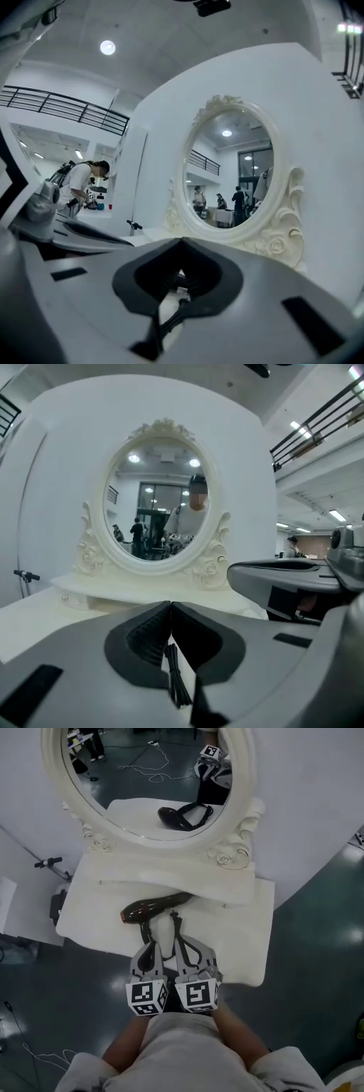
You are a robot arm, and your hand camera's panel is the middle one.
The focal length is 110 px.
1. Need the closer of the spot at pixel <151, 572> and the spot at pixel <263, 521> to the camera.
the spot at pixel <151, 572>
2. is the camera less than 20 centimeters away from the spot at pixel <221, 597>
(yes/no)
no
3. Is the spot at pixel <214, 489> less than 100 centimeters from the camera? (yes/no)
yes
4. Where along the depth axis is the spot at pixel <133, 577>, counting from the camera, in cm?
~41 centimeters
